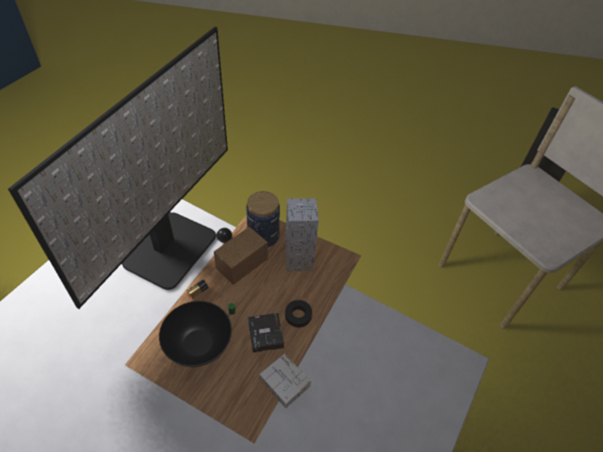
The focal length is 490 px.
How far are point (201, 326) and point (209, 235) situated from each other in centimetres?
27.5

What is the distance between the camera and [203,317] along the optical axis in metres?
1.15

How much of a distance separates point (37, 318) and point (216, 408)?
49.3cm

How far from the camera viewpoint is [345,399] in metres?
1.07

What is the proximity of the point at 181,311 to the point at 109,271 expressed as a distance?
186mm

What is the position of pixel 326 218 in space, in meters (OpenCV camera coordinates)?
(0.126, -0.039, 2.558)

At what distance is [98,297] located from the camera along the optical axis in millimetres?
1196

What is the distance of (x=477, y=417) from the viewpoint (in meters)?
1.94

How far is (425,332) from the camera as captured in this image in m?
1.18

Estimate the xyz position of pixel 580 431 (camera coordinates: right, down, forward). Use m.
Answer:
(1.051, 0.779, 1.925)

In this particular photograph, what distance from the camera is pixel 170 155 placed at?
1121mm

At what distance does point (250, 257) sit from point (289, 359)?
0.891 ft

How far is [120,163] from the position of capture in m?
0.97

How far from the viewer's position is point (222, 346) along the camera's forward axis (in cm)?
110.7

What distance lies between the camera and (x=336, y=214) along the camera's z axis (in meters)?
2.58

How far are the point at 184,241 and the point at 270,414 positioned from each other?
51.2cm

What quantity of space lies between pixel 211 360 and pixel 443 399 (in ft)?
1.66

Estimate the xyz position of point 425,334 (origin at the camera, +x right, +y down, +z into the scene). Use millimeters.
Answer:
(292, 255, 1181)
